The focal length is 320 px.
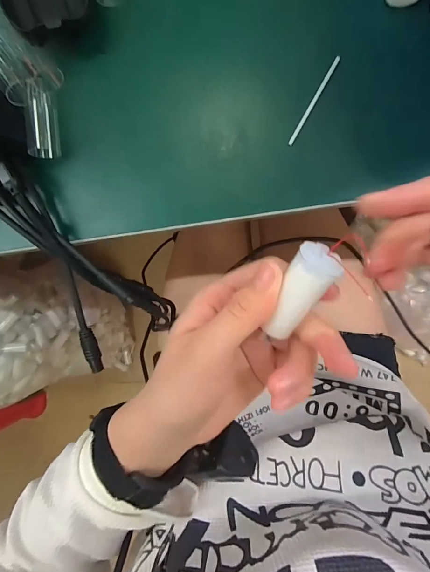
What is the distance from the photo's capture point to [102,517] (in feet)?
0.71

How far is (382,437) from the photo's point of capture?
11.51 inches

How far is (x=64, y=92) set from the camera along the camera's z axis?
216mm

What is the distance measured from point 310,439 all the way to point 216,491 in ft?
0.29

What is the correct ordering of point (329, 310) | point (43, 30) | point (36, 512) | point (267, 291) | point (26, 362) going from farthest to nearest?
point (26, 362) > point (329, 310) > point (36, 512) > point (43, 30) > point (267, 291)

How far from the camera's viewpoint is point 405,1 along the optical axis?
165mm

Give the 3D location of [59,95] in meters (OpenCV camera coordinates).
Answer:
(-0.111, -0.138, 0.216)

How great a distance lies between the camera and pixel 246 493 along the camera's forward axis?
0.888ft

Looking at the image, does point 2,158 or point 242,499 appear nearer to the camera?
point 2,158

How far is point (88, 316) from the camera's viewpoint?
2.625 feet

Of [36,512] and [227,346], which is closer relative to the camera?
[227,346]

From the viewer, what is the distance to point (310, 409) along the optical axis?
344 mm

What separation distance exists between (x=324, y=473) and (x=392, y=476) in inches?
2.23

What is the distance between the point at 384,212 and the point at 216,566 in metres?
0.24

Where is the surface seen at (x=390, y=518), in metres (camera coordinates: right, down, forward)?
(0.135, 0.175, 0.262)

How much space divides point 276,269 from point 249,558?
20.1 cm

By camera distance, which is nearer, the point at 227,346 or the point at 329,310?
the point at 227,346

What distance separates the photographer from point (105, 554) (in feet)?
0.86

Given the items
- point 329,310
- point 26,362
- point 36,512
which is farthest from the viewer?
point 26,362

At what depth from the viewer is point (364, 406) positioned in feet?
1.12

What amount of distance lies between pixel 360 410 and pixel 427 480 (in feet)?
0.24

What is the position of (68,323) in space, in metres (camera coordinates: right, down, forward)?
(-0.331, 0.079, 0.742)
